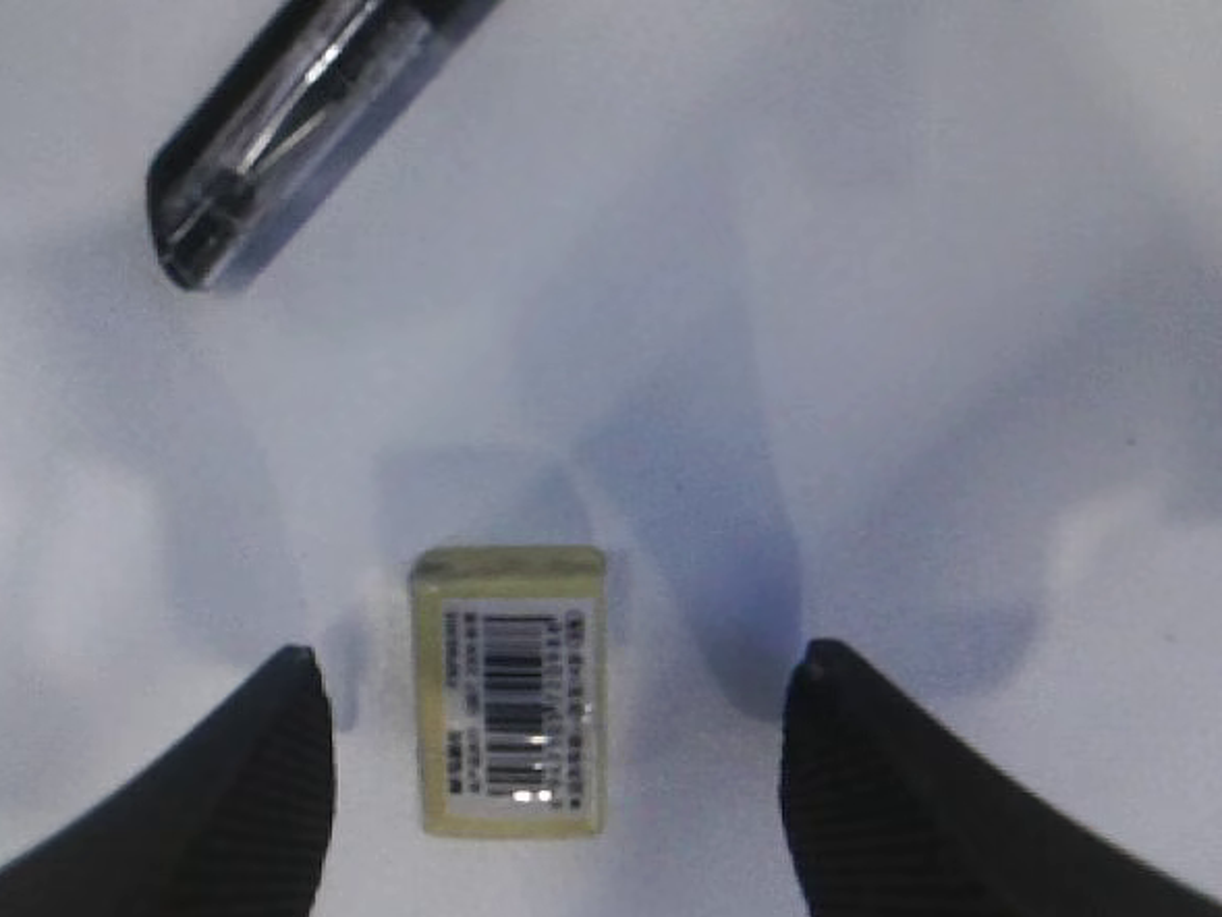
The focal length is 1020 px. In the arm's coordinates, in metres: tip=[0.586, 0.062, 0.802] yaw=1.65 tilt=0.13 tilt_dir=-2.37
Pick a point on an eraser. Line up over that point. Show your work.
Eraser: pixel (511, 691)
Spot straight below the gripper: (553, 671)
Gap right in the picture ≈ -0.005 m
Gap up in the picture ≈ 0.001 m
Picture right, in the arm's axes = (cos(yaw), sin(yaw)) = (cos(1.65), sin(1.65)) = (-0.079, 0.997)
Picture up, in the arm's axes = (-sin(yaw), cos(yaw)) = (-0.997, -0.079)
Move = gap right * picture right + gap up * picture up = -0.005 * (-0.079, 0.997) + 0.001 * (-0.997, -0.079) = (-0.001, -0.005) m
New position = tip + move = (0.586, 0.062) + (-0.001, -0.005) = (0.585, 0.057) m
Length of the move = sqrt((-0.001)^2 + (-0.005)^2) = 0.005 m
Lined up before the move (within 0.02 m)? 0.005 < 0.02, so yes
